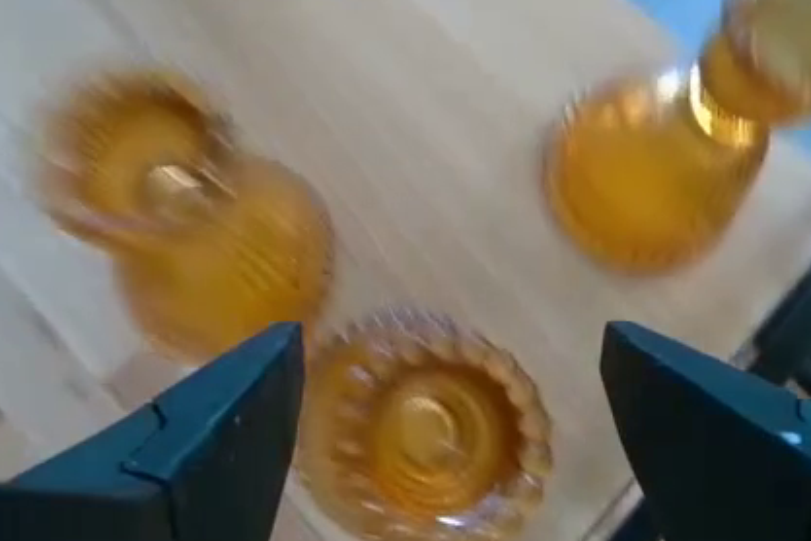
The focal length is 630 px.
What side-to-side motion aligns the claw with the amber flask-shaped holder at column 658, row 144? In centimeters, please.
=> right by 6.3 cm
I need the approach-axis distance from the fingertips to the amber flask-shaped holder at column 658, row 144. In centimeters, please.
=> about 8.5 cm
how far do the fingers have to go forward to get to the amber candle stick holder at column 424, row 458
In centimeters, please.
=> about 4.8 cm
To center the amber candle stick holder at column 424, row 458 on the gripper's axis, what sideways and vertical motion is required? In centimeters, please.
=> left by 0.5 cm, down by 6.5 cm
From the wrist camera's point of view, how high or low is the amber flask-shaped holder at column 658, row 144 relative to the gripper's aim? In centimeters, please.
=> up by 1.6 cm
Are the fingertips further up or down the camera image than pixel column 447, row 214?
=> down
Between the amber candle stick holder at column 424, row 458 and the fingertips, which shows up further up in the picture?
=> the fingertips
